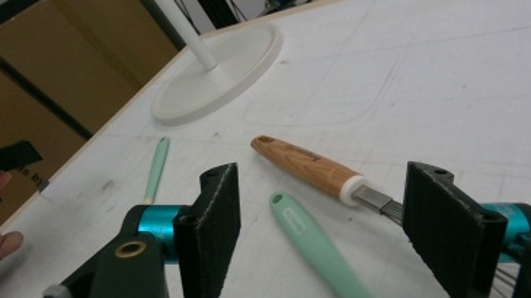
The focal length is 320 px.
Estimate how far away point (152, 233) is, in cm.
7.6
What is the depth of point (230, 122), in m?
0.327
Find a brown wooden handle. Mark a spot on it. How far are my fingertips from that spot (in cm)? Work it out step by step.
Where the fingertips would meet: pixel (314, 192), depth ≈ 11.2 cm
Brown wooden handle: pixel (325, 173), depth ≈ 18.1 cm
Forward = object depth − fingertip depth = 18.1 − 11.2 = 6.9 cm
Right of the fingertips ≈ 1.1 cm
Down from the fingertips ≈ -0.6 cm
Straight-line distance = √(forward² + right² + down²) = √(6.9² + 1.1² + (-0.6)²) = 7.0 cm
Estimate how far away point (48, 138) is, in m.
1.625
